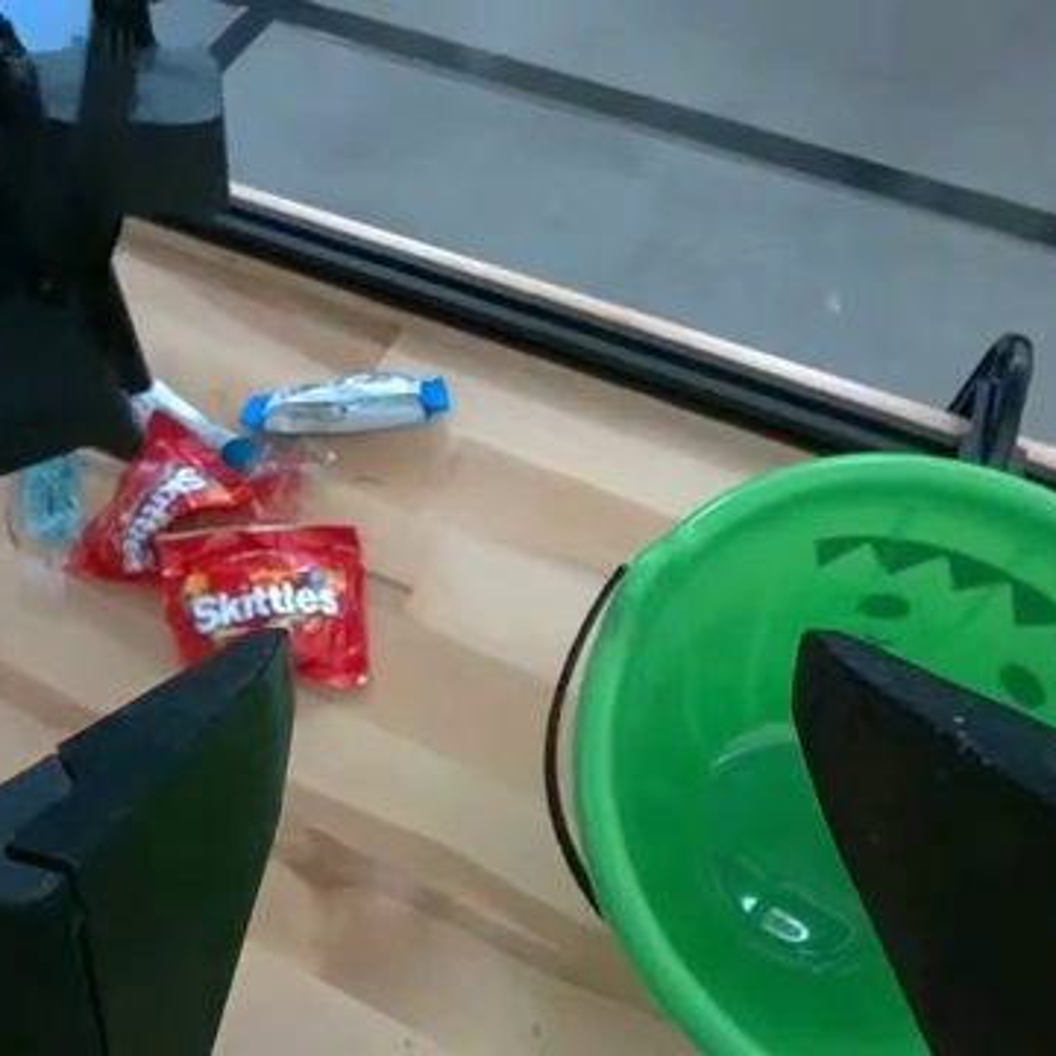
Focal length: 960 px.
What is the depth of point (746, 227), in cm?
156.6
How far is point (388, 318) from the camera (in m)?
0.46
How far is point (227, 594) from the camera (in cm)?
37.9
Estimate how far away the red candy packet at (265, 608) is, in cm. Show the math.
Actual size ≈ 7.8 cm
Edges: (165, 613), (361, 605)
Apparent size = √((361 - 165)² + (613 - 605)²) = 196 px
Depth = focal length · actual size / apparent size = 960 · 7.8 / 196 = 38.2 cm
